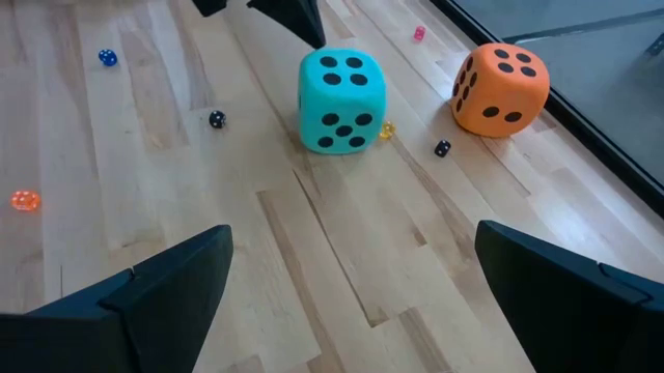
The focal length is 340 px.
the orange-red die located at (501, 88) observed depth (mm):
355
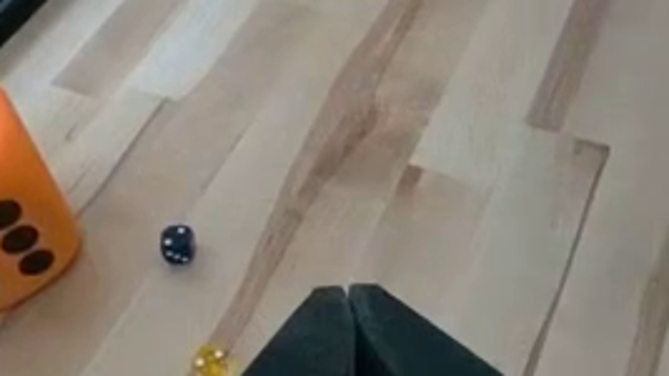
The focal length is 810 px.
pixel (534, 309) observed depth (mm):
353
